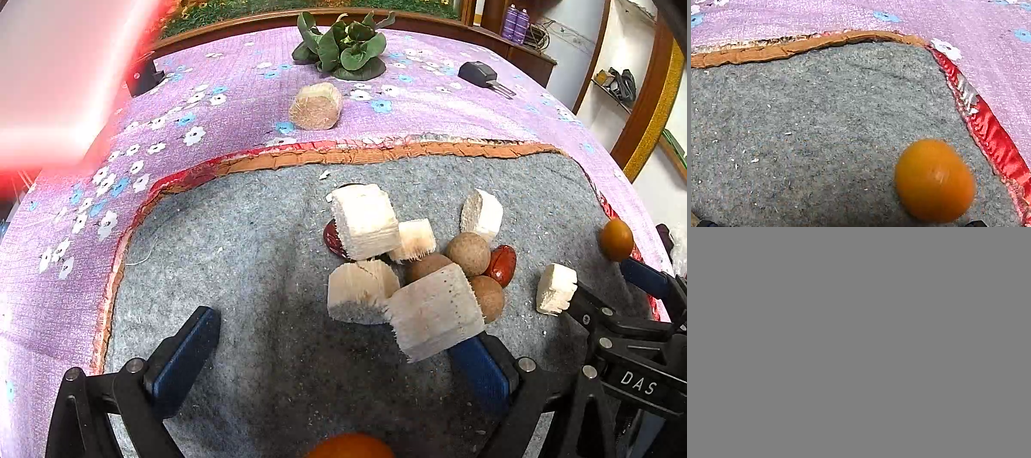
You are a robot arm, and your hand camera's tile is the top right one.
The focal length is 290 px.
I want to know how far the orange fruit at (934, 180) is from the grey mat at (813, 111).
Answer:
7.4 cm.
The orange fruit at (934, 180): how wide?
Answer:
3.0 cm.
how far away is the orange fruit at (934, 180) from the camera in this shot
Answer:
9.9 cm.
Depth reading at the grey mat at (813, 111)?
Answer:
14.7 cm.
